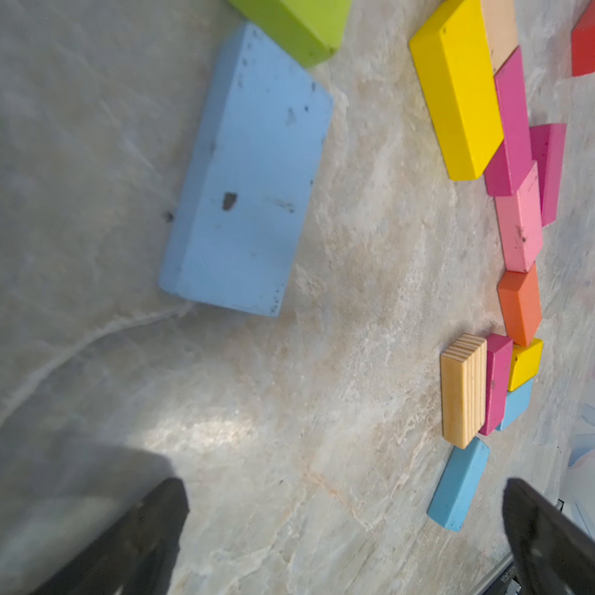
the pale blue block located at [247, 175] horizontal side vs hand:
left
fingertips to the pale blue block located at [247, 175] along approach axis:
0.020 meters
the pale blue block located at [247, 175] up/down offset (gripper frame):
0.078 meters up
